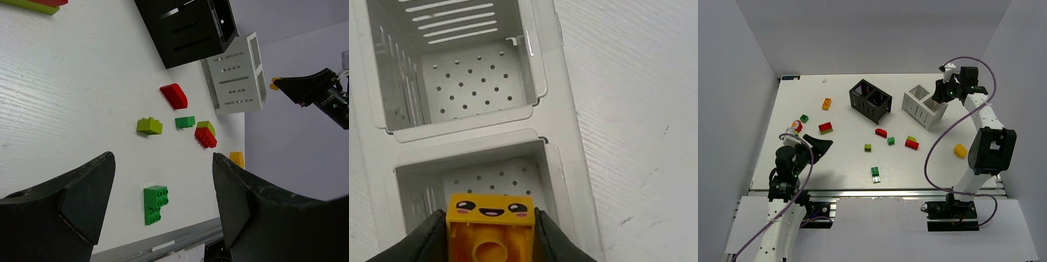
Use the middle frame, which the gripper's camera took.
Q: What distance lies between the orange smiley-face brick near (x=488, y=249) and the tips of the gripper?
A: Approx. 1.6cm
